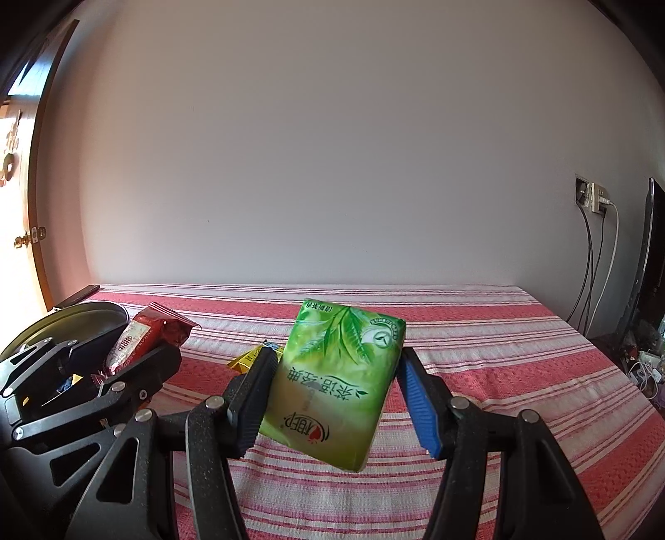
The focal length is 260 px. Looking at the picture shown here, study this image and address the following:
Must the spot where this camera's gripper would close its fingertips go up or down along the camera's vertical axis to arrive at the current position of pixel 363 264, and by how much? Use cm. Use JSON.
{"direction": "up", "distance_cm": 7.8}

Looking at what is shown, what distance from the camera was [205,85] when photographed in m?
0.359

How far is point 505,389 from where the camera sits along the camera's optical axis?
0.209 metres

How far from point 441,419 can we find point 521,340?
1.058 feet

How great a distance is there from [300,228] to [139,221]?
40.9 centimetres

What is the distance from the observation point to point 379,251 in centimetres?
48.1

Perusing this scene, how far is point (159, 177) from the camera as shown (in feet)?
1.420

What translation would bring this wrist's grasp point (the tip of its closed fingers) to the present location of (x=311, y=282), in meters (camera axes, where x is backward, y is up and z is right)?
(-0.380, 0.044, -0.048)

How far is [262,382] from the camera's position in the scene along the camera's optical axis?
9.3 centimetres

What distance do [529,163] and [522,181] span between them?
54 millimetres

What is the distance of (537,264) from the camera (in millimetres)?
472

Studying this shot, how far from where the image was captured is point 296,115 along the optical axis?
0.392 m

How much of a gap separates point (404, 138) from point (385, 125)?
43 millimetres

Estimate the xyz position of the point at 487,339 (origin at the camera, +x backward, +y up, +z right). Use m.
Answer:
(-0.300, -0.074, 0.209)

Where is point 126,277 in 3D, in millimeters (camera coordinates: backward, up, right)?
(-523, 23, -567)

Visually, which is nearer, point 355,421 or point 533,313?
point 355,421

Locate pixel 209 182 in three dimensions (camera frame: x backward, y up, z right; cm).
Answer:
(-44.1, 20.9, -25.5)

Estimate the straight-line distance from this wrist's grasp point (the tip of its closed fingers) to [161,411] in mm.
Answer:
195

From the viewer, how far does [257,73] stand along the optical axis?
355 mm

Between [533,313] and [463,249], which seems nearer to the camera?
[533,313]

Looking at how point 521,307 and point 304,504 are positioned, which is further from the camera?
point 521,307

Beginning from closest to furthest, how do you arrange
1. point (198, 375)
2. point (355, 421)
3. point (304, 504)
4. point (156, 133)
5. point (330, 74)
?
1. point (355, 421)
2. point (304, 504)
3. point (198, 375)
4. point (330, 74)
5. point (156, 133)

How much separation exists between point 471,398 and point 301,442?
0.192m

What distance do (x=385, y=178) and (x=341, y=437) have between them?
43.8 centimetres

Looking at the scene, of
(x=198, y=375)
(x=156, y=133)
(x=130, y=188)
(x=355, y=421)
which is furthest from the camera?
(x=130, y=188)

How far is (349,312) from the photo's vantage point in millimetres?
116

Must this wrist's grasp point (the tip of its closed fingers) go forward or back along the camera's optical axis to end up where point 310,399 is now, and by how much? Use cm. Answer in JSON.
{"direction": "back", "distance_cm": 3.3}
